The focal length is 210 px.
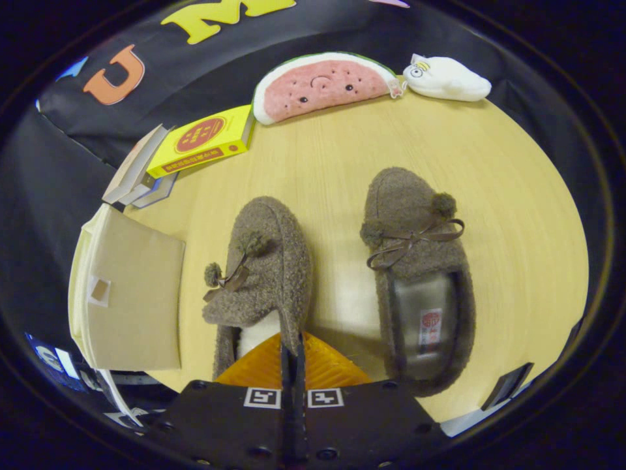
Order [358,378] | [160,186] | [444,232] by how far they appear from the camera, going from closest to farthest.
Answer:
[358,378]
[444,232]
[160,186]

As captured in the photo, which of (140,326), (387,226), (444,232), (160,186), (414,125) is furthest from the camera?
(160,186)

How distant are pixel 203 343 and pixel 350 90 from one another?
55.2 centimetres

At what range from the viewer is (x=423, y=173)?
0.786 feet

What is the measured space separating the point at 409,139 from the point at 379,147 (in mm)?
55

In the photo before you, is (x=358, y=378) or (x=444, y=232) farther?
(x=444, y=232)

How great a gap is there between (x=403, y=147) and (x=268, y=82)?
0.291m

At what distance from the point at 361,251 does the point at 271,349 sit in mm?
151

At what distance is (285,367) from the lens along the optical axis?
91 millimetres

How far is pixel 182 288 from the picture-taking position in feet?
0.929

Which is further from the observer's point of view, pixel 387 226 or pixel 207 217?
pixel 207 217

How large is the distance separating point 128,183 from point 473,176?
0.704 metres

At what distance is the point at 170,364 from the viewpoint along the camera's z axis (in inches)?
8.10

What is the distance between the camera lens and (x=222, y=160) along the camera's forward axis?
402 mm

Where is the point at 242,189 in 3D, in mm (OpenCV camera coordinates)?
(-117, -87, 330)

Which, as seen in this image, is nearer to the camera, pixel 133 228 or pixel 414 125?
pixel 133 228

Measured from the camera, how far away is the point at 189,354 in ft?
0.755

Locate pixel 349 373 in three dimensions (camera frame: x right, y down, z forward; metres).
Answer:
(0.020, 0.080, 0.083)

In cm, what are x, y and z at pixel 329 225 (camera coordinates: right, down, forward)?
(2.0, -1.3, 24.9)

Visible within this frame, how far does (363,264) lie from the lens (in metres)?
0.217

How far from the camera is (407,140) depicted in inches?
10.81

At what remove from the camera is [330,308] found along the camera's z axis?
20.7 centimetres

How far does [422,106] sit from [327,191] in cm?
31.9
